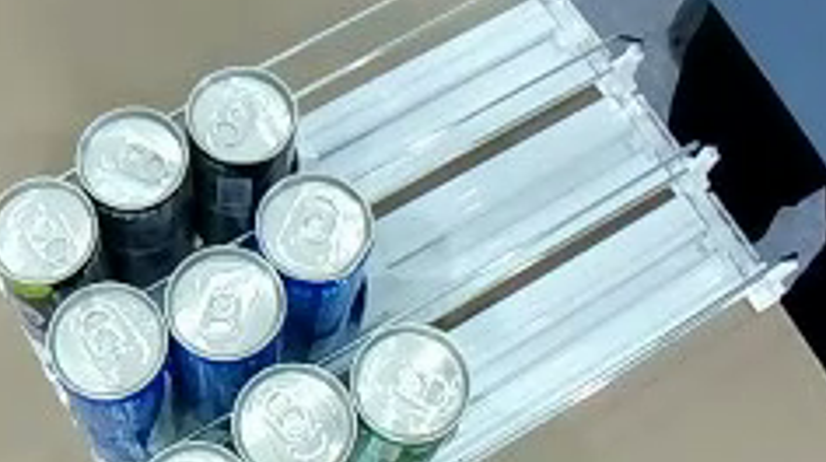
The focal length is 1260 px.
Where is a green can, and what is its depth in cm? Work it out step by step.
Location: (407, 383)
Edge pixels: (357, 407), (462, 411)
Apparent span = √((462 - 357)² + (411 - 407)²) = 105 px
Real span ≈ 4.4 cm
Distance from the camera = focal length × real span / apparent span = 1260 × 4.4 / 105 = 52.8 cm
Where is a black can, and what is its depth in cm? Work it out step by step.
Location: (243, 106)
Edge pixels: (194, 155), (295, 155)
Apparent span = 295 - 194 = 101 px
Real span ≈ 4.7 cm
Distance from the camera = focal length × real span / apparent span = 1260 × 4.7 / 101 = 58.6 cm
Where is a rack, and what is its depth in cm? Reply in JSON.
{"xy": [547, 225], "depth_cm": 69.5}
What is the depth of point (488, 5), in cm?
74.4
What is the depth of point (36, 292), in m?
0.568
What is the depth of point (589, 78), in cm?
72.6
